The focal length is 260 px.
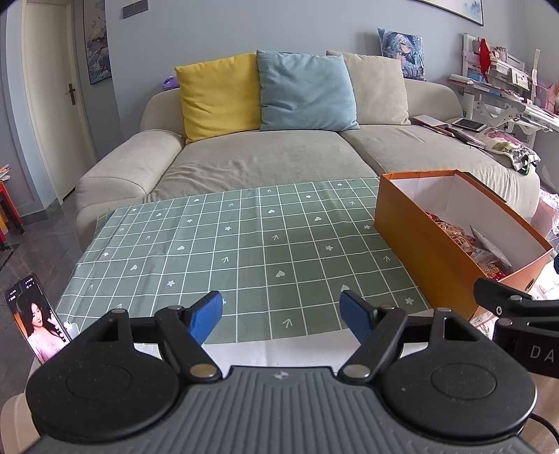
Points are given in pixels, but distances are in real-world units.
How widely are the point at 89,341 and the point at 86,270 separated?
0.52 m

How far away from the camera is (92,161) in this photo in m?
2.32

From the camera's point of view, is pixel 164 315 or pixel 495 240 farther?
pixel 495 240

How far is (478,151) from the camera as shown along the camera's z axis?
2.975ft

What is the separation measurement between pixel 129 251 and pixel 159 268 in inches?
4.38

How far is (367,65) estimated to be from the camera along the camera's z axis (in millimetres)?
1088

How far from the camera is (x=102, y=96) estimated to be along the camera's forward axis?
6.311ft

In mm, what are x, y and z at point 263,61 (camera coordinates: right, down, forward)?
(-75, -788, 1007)

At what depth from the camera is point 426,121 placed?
1.17 m

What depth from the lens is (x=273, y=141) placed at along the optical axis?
952 mm

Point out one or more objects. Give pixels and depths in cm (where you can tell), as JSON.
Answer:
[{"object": "beige sofa", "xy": [266, 164], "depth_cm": 80.3}, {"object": "phone", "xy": [35, 320]}]

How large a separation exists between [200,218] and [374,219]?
1.252ft

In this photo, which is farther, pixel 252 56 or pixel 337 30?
pixel 337 30

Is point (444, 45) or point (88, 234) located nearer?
point (88, 234)

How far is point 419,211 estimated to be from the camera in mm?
352

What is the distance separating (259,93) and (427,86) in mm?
1057

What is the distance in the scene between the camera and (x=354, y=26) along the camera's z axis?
1.15m

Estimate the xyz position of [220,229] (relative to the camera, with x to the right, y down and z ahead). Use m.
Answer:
(-0.126, -0.007, 0.541)
